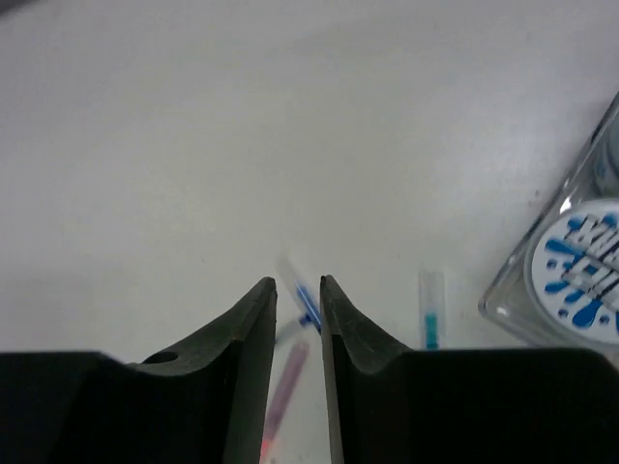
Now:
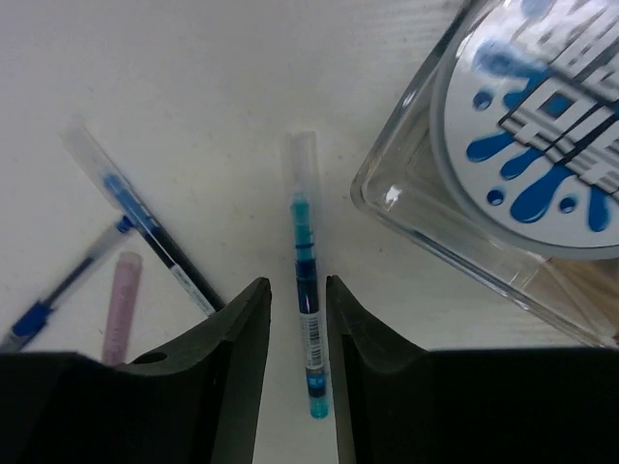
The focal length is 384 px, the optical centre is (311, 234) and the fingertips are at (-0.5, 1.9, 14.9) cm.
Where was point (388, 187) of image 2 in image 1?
[497, 306]
